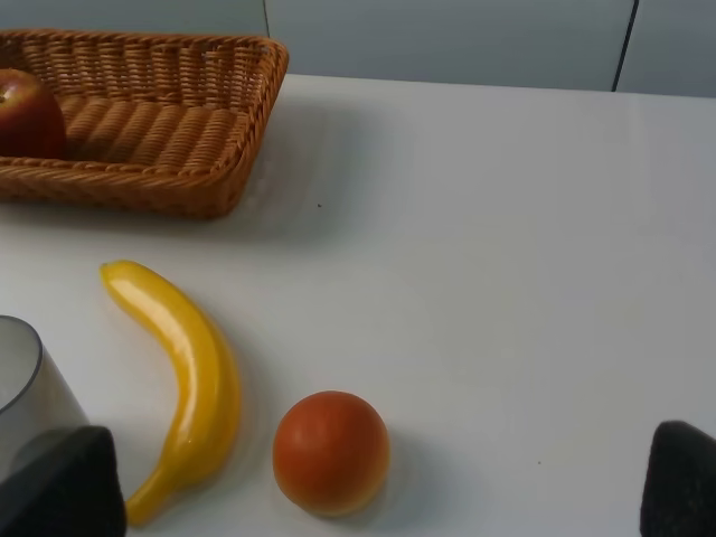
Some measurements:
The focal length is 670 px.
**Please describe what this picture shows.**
The picture shows a white table holding a yellow banana, a round orange-red fruit, a pale cup-like container and a brown wicker basket with a red fruit in it, with dark gripper fingers visible at the lower edges.

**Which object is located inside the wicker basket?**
A round red fruit that resembles an apple is inside the wicker basket.

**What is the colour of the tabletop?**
The tabletop is white.

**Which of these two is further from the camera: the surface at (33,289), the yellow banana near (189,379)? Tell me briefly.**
The surface at (33,289), I'd say.

